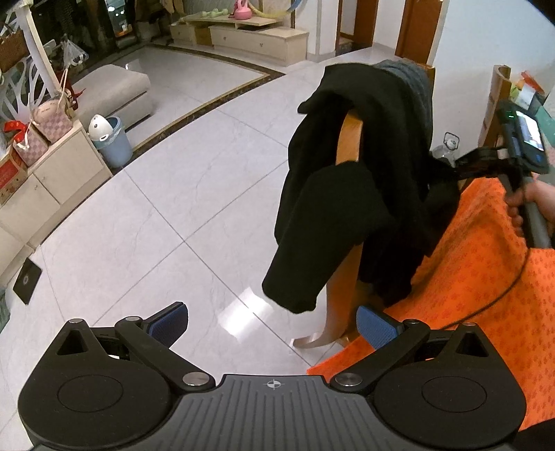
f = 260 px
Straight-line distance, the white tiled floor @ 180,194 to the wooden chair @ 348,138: 1247 mm.
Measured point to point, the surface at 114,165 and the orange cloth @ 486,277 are 1862 mm apart.
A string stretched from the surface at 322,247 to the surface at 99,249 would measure 1377 mm.
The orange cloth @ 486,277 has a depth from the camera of 257 mm.
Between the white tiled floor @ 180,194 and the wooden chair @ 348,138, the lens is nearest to the wooden chair.
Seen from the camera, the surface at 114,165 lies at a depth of 1431 mm.
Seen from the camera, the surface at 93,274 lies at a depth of 1098 mm.
